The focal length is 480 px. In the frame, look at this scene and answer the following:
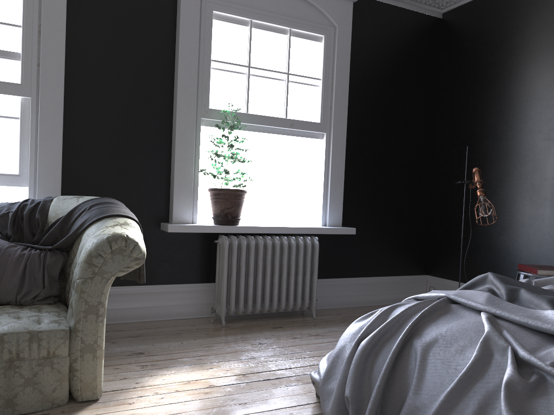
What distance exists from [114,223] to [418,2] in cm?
456

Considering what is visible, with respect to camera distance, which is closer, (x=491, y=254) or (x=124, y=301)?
(x=124, y=301)

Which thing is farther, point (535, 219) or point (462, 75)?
point (462, 75)

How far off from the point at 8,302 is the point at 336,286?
333 centimetres

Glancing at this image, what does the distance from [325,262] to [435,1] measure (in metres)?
3.39

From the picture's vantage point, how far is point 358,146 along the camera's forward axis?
5386 mm

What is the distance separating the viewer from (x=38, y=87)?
3.88 meters

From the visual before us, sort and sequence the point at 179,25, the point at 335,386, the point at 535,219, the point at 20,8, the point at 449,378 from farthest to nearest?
the point at 535,219 > the point at 179,25 > the point at 20,8 > the point at 335,386 > the point at 449,378

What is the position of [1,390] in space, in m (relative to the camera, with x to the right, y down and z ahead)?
(-1.42, 0.89, 2.47)

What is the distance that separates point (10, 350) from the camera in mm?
2485

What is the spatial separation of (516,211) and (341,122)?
78.6 inches

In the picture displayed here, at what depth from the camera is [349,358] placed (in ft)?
7.79

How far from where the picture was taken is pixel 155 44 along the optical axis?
4351 mm

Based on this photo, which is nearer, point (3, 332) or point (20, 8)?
point (3, 332)

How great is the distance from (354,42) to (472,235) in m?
2.51

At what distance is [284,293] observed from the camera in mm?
4629

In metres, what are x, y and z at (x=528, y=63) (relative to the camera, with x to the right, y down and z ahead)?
(2.50, -1.53, 4.76)

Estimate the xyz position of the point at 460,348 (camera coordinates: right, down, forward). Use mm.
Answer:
(791, 570, 2073)

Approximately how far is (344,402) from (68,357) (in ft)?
4.95

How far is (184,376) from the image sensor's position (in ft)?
10.2

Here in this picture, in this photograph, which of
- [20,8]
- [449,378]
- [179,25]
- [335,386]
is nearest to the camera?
[449,378]

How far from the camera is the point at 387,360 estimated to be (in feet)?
7.24

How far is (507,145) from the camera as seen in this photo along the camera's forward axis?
4.96 m
